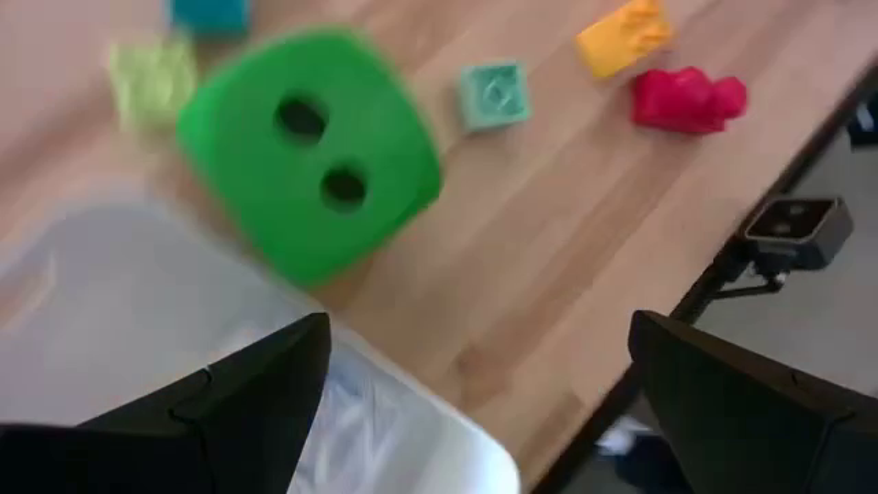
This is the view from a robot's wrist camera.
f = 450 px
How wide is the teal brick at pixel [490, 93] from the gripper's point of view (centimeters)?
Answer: 3.8
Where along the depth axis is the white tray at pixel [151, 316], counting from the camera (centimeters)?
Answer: 20.7
